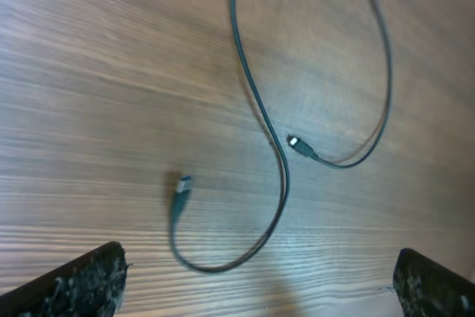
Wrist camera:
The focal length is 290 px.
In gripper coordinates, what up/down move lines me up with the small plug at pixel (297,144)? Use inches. 1.8 in down.
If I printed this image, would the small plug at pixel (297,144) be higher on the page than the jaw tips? Yes.
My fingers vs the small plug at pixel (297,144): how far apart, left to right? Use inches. 1.4 in to the right.
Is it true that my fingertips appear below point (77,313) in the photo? No.
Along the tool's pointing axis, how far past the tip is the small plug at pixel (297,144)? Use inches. 8.0 in.
